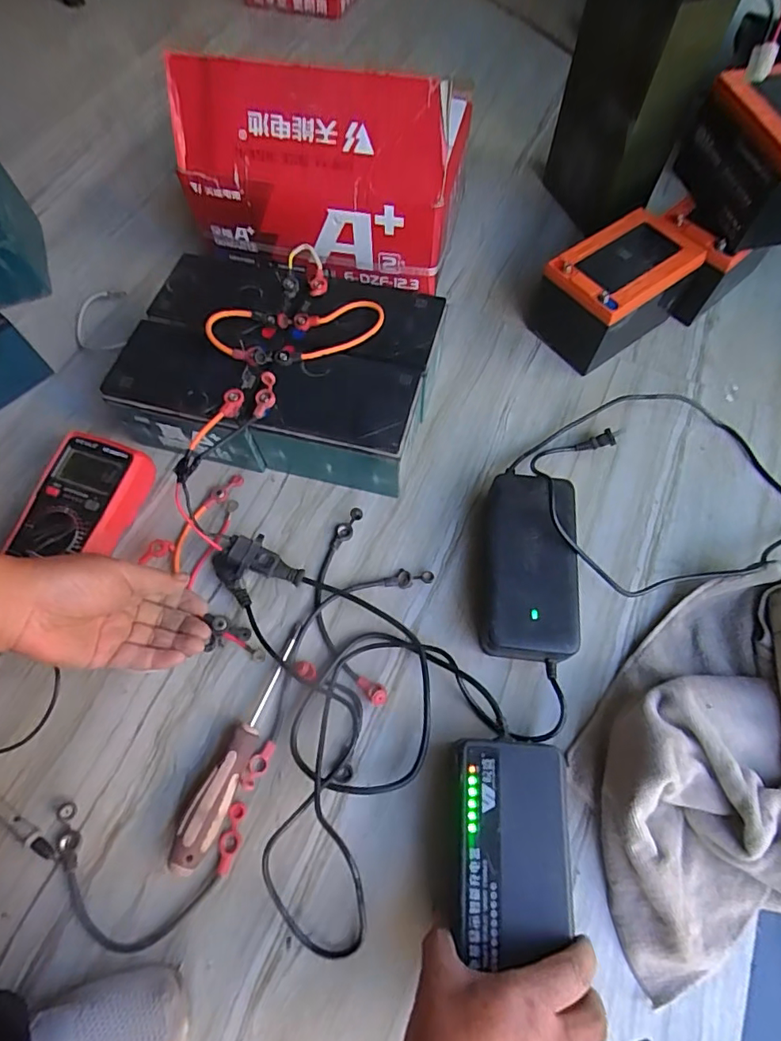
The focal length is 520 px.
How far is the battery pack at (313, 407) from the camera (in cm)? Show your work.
Edges: (120, 349), (424, 414)
Real size across the view ≈ 33.0 cm
Apparent size = √((424 - 120)² + (414 - 349)²) = 311 px
Distance = focal length · real size / apparent size = 520 · 33.0 / 311 = 55.2 cm
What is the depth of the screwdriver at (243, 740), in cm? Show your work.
Edges: (300, 624), (177, 874)
Real size across the view ≈ 23.5 cm
Apparent size = √((300 - 177)² + (874 - 624)²) = 279 px
Distance = focal length · real size / apparent size = 520 · 23.5 / 279 = 43.8 cm
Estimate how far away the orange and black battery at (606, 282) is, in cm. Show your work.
Edges: (540, 339), (691, 237)
Real size across the view ≈ 21.1 cm
Apparent size = √((691 - 540)² + (339 - 237)²) = 182 px
Distance = focal length · real size / apparent size = 520 · 21.1 / 182 = 60.3 cm
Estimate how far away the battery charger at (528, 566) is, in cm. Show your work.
Edges: (528, 474), (528, 661)
Real size across the view ≈ 17.6 cm
Apparent size = 661 - 474 = 187 px
Distance = focal length · real size / apparent size = 520 · 17.6 / 187 = 48.9 cm
